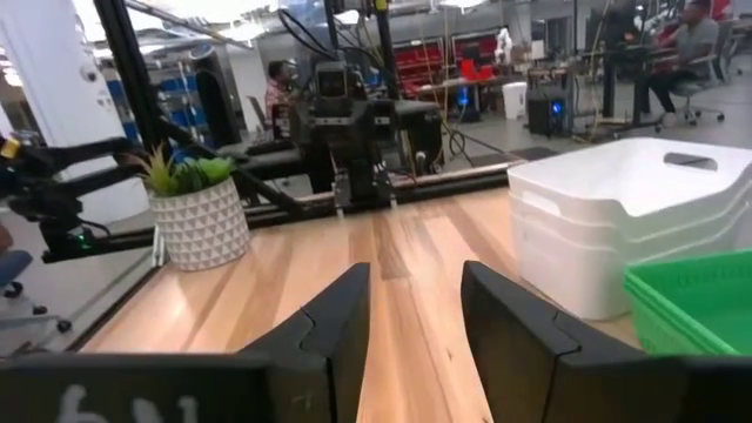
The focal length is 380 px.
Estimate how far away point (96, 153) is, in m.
0.66
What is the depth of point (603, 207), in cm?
32.5
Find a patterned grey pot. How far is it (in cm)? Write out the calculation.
Pixel: (200, 217)
Opposite edges: (192, 192), (213, 266)
Size in the image = sqrt((213 - 192)**2 + (266 - 192)**2) = 77 px
Real size ~ 12.5 cm
Distance from the camera = focal length * real size / size in the image = 380 * 12.5 / 77 = 61.7 cm
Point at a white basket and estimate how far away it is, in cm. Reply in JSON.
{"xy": [609, 183], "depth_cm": 49.2}
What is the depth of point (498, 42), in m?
3.87
